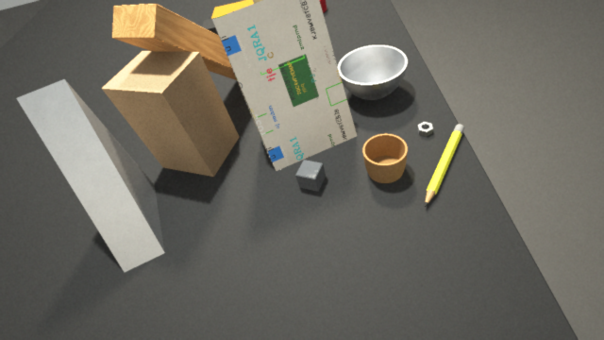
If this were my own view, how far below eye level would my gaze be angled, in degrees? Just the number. 48
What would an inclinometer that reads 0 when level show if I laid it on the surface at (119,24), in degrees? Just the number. 44
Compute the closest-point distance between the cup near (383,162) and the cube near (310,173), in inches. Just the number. 1.9
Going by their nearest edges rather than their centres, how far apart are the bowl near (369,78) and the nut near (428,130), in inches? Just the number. 2.4
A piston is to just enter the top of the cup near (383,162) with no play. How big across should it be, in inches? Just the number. 1.7
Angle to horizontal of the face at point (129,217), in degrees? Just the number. 55
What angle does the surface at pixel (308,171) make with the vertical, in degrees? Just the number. 89
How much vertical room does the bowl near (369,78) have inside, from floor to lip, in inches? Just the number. 1.7
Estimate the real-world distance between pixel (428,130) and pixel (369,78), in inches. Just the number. 5.5
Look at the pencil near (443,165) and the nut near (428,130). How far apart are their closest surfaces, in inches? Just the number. 0.9
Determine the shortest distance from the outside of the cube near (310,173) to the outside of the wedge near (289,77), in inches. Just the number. 0.9
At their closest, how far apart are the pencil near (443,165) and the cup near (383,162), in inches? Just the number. 1.2
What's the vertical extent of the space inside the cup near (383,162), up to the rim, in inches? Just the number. 1.3
